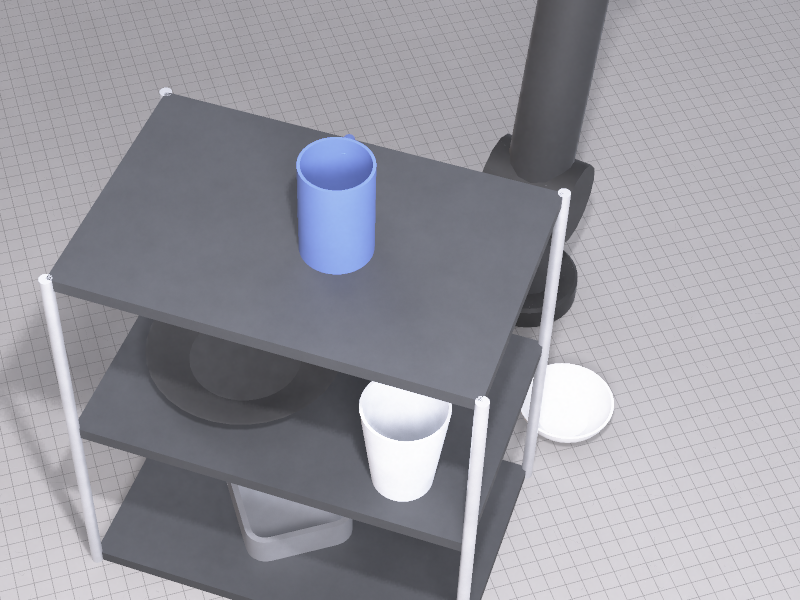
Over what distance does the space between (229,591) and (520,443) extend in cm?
39.5

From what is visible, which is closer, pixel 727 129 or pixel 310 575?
pixel 310 575

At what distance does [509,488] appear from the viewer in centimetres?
202.0

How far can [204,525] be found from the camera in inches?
77.78

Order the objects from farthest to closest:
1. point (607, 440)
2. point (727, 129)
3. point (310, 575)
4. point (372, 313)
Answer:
point (727, 129) > point (607, 440) > point (310, 575) > point (372, 313)

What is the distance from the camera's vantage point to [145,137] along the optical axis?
173.9 cm

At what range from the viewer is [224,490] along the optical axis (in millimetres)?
2008

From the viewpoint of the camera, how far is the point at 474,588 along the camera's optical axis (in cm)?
193.0

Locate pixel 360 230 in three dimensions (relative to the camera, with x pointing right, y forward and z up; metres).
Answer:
(-0.036, 1.592, 0.063)

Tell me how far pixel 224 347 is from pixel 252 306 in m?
0.263

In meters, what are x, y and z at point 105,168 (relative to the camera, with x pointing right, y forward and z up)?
(-0.397, 2.368, 0.177)

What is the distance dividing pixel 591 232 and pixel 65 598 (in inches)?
33.07

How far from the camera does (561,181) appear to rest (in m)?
2.049

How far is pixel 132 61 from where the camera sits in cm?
251.3

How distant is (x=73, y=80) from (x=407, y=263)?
3.302 feet

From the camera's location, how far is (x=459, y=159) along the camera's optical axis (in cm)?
239.7

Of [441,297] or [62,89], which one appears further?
[62,89]
